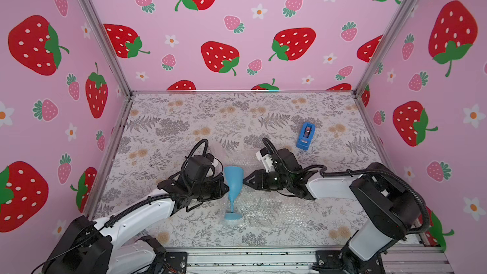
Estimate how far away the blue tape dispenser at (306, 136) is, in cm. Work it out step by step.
True size ≈ 12.0 cm
Opposite edges: (302, 149), (309, 123)
Size in pixels = √((309 − 302)² + (149 − 123)²) = 27 px
Focal length ≈ 240 px
Distance = focal length × true size / size in pixels = 240 × 12.0 / 27 = 106.7 cm
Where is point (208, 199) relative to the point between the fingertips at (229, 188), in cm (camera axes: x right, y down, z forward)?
-6.4, 1.3, -7.6
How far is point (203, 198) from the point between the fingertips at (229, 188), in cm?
13.2
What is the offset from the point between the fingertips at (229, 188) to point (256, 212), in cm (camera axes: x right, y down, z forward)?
9.6, 9.3, 1.8
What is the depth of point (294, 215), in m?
0.847
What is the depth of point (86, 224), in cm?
44.5
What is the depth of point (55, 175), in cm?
77.1
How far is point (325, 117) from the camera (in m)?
1.137
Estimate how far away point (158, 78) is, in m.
1.210
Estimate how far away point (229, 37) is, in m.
1.043
